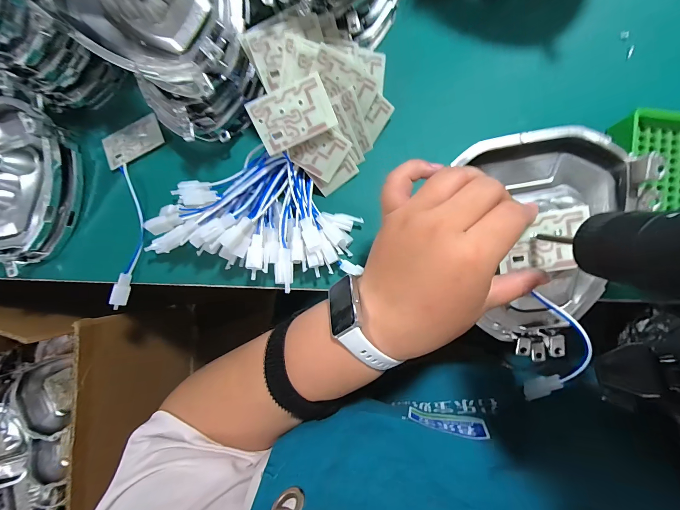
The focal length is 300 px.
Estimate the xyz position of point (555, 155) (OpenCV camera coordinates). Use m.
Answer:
(0.156, -0.072, 0.221)

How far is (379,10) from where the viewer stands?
27.0 centimetres

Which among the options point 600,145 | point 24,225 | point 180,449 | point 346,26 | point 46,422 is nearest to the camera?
point 600,145

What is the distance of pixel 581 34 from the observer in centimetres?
27.9

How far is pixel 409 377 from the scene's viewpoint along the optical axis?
30.7 cm

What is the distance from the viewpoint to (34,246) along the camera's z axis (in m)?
0.290

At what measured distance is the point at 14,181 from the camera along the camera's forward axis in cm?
27.8

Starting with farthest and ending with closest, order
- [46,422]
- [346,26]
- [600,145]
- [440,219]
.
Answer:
[46,422]
[346,26]
[600,145]
[440,219]

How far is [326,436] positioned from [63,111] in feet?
1.277

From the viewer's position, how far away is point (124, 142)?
1.007 ft

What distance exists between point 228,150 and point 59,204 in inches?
6.55

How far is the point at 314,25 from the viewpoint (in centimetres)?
23.7

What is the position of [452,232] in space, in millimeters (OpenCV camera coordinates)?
(61, -12, 166)

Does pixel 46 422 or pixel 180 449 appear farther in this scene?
pixel 46 422

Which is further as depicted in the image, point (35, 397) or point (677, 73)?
point (35, 397)

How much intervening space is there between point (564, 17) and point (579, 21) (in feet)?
0.048

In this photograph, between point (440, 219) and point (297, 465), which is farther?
point (297, 465)

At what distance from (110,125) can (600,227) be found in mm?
433

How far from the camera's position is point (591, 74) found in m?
0.277

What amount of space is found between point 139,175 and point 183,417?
229mm

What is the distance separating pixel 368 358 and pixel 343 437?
0.072 meters

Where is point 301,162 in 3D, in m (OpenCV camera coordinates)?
(-0.032, -0.078, 0.256)

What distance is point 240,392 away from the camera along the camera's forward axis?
0.792 ft
